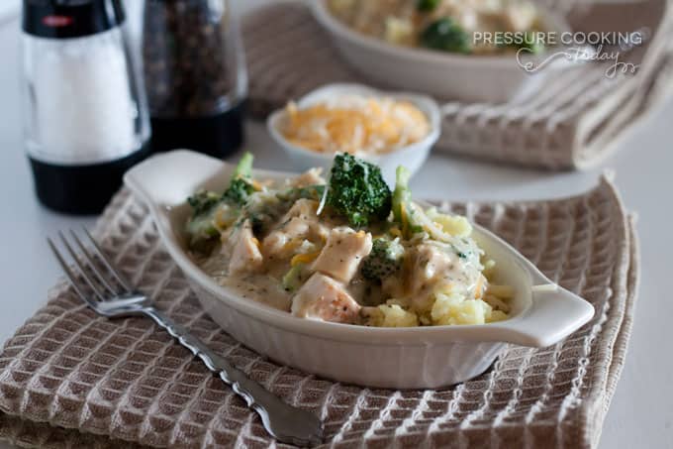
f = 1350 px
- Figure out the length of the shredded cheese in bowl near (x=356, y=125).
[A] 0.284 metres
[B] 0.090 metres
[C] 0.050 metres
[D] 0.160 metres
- [B]
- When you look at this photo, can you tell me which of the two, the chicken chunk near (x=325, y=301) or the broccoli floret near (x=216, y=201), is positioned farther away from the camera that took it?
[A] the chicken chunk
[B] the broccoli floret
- [B]
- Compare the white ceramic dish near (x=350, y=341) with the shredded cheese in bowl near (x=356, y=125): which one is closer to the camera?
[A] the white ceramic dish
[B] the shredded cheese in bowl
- [A]
